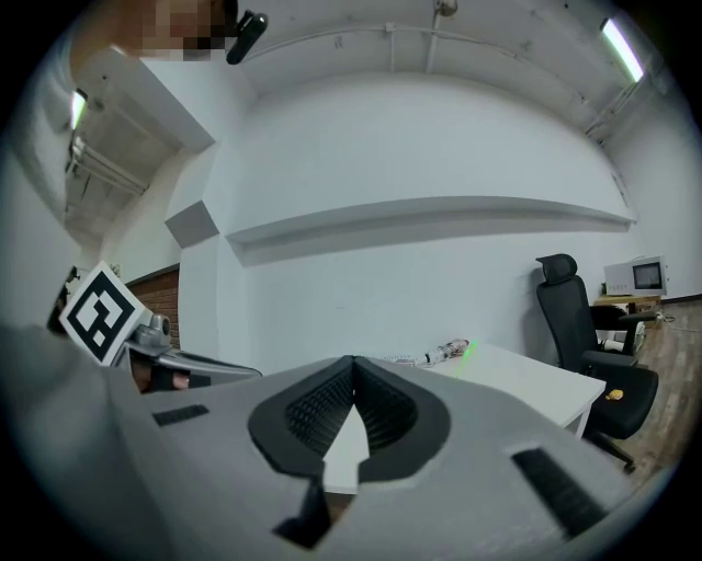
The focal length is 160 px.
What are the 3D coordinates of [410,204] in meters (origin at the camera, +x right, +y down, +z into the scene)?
(0.291, -0.362, 0.757)

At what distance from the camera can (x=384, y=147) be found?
775mm

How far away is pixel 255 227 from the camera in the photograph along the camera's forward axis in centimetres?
78.6

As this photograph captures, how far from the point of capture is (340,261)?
87.0cm

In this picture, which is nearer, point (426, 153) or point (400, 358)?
point (400, 358)

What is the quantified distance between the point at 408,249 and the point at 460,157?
0.637 meters

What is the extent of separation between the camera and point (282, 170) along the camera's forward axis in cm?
82.0

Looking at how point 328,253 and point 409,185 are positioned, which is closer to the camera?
point 409,185

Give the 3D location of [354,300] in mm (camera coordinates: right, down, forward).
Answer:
(14, 119, 825)

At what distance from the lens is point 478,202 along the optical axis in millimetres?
729

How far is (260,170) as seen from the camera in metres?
0.844

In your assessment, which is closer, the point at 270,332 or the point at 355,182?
the point at 355,182

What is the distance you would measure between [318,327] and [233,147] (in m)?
1.350

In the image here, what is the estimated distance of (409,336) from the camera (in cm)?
76.0

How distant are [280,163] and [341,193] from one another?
47.6 cm

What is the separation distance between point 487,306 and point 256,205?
4.504ft

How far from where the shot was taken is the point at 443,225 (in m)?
0.838
